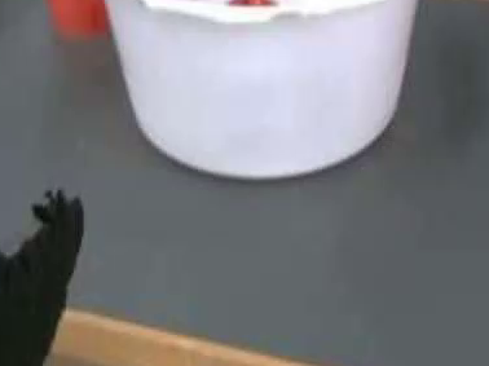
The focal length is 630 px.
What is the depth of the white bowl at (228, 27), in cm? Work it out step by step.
Actual size: about 17.8 cm
Endpoints: (113, 27), (410, 27)
Size in pixels = 410 - 113 = 297 px
Distance from the camera = focal length * actual size / size in pixels = 630 * 17.8 / 297 = 37.8 cm
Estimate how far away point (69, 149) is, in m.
0.421
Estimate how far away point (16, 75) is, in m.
0.496
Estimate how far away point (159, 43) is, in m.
0.353
